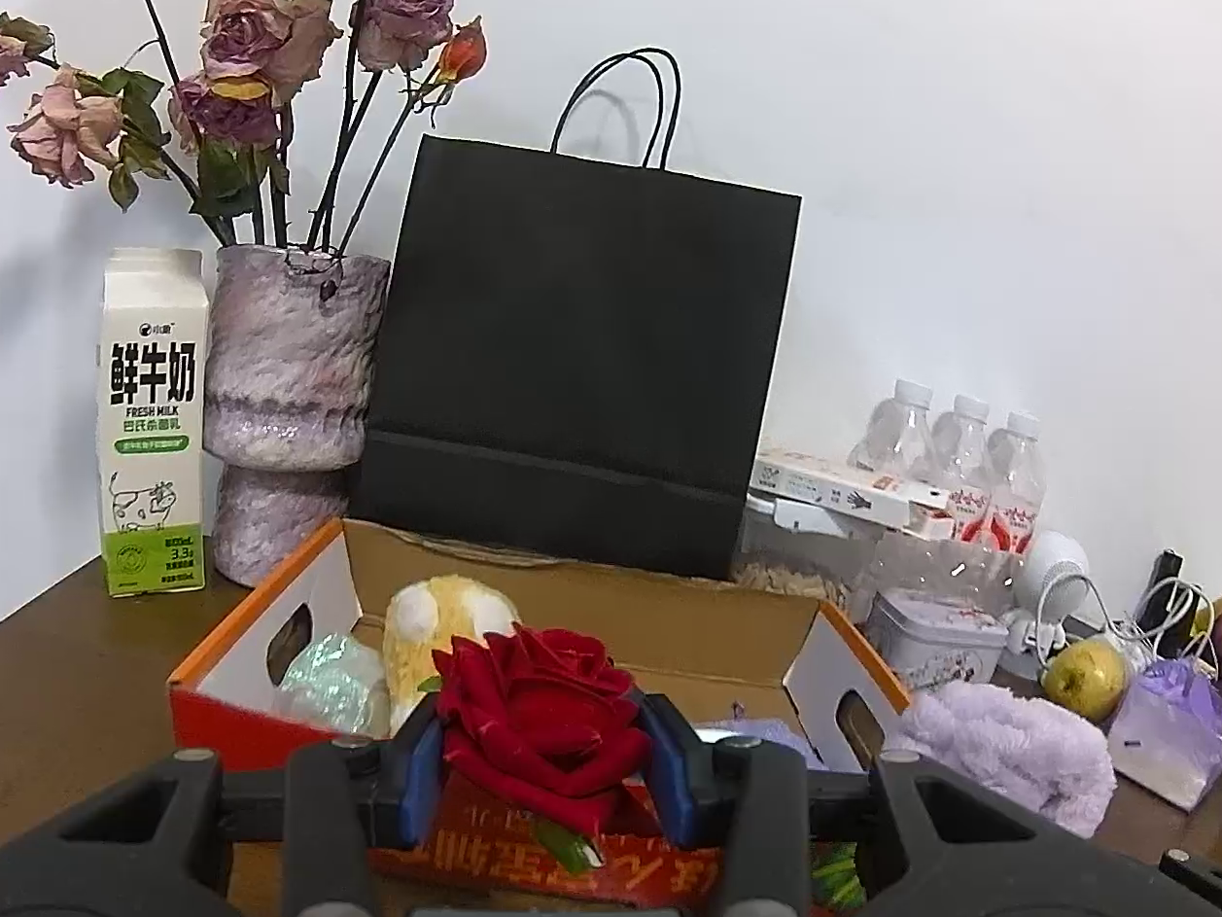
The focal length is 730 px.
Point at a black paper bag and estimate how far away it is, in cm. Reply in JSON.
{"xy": [582, 361], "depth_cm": 44.4}
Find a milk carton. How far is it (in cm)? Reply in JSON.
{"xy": [152, 424], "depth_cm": 41.2}
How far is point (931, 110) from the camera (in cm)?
47.9
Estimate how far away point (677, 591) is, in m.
0.453
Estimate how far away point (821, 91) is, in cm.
48.2
